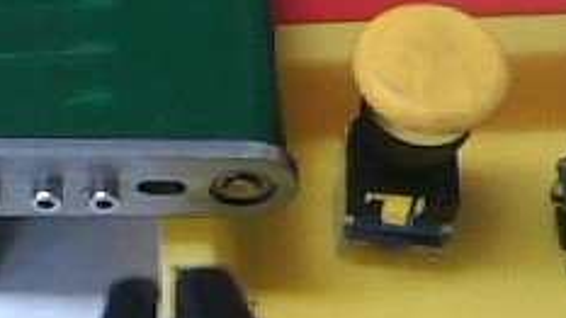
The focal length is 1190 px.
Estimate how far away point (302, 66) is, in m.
0.35
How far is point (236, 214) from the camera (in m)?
0.30
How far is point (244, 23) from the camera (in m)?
0.30
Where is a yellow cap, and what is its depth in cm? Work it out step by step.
Pixel: (431, 71)
Opposite edges: (375, 18), (480, 122)
Size in the image = √((480 - 375)² + (122 - 18)²) = 148 px
Real size ≈ 3.6 cm
Depth = focal length × real size / size in the image = 1190 × 3.6 / 148 = 28.9 cm
